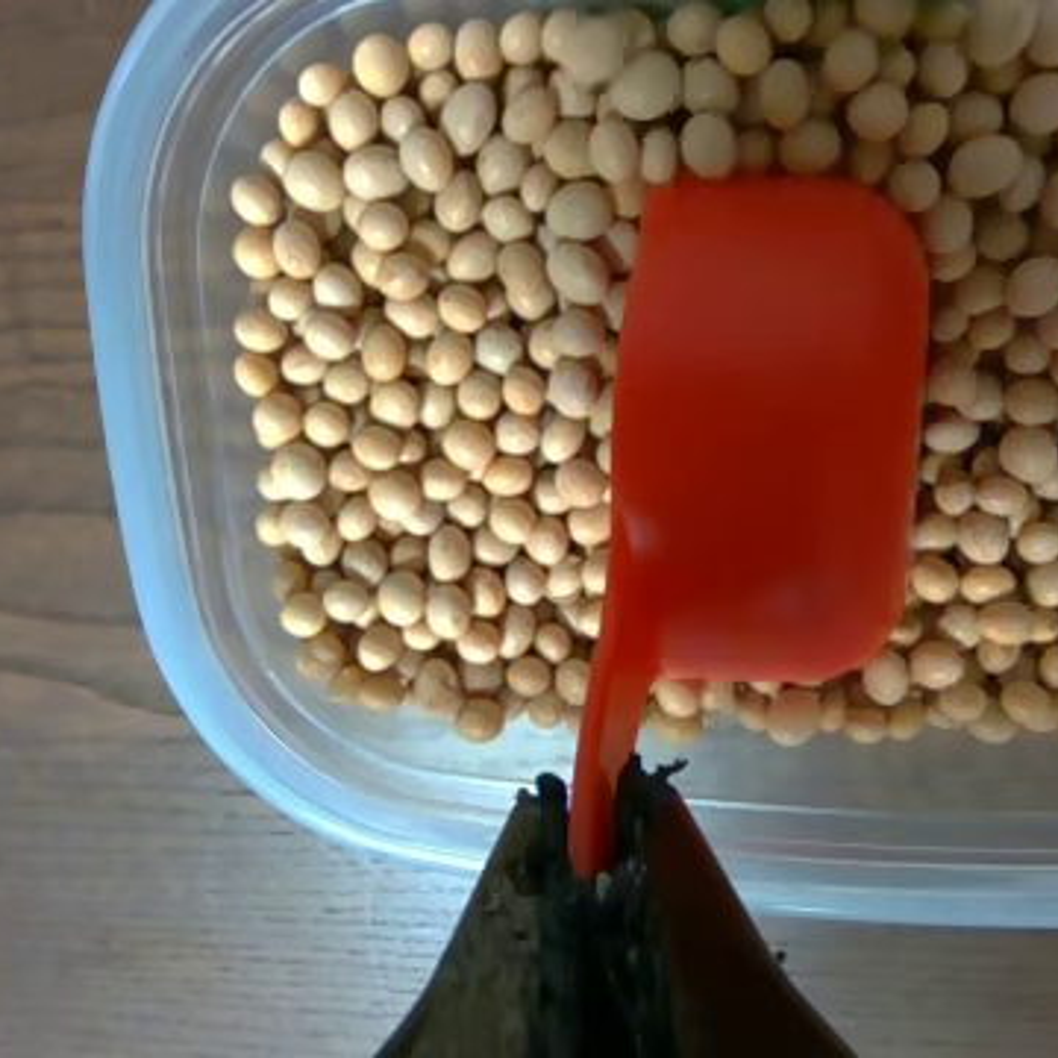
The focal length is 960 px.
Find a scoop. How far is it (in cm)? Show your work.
Position in the image: (774, 333)
Edges: (613, 517), (905, 548)
Apparent size = √((905 - 613)² + (548 - 517)²) = 294 px
Actual size ≈ 3.2 cm
Depth = focal length · actual size / apparent size = 960 · 3.2 / 294 = 10.4 cm
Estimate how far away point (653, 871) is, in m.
0.07
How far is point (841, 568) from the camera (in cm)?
10.1
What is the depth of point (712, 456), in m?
0.10
